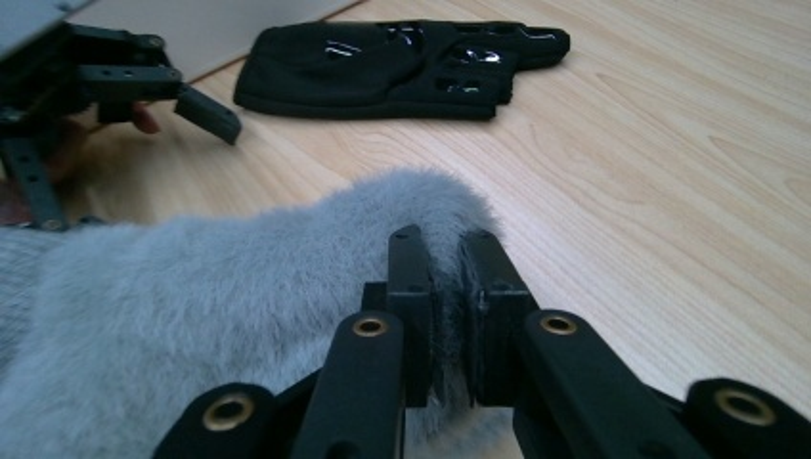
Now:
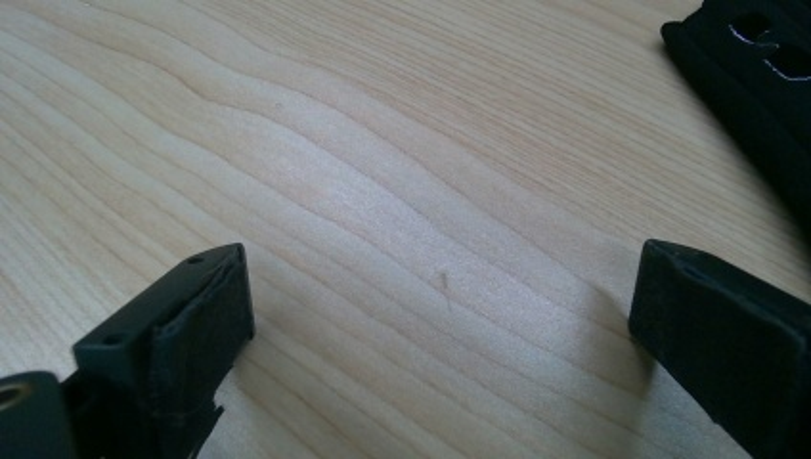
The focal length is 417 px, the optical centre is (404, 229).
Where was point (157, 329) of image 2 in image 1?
on the gripper
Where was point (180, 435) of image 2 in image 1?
on the gripper
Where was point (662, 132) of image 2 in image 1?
out of view
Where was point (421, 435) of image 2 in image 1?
out of view
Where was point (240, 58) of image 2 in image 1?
hidden
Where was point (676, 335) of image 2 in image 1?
on the gripper
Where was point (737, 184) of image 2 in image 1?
out of view
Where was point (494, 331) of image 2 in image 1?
out of view
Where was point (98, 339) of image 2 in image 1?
on the gripper
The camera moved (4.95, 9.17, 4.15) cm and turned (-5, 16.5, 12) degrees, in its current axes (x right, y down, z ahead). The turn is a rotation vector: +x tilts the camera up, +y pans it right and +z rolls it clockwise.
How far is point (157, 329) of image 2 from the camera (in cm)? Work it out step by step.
Match in image 1: it moves with the camera, so can't triangulate
Depth ≈ 5.6 cm
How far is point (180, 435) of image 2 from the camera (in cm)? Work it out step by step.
Match in image 1: it moves with the camera, so can't triangulate
Depth ≈ 5.9 cm
